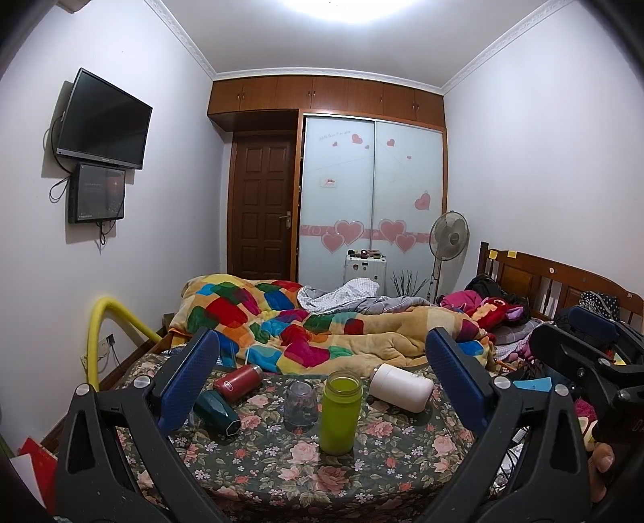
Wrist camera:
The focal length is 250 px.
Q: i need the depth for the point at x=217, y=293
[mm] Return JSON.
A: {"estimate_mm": 1024}
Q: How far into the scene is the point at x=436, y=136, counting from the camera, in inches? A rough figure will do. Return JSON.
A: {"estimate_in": 87}
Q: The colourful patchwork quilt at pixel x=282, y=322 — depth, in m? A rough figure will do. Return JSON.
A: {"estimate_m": 1.05}
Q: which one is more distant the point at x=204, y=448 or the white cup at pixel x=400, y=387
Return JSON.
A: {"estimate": "white cup at pixel x=400, y=387"}
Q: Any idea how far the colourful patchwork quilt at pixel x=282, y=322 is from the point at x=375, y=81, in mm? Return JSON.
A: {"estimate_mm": 2474}
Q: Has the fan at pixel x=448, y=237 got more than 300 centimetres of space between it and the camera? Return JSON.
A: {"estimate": false}
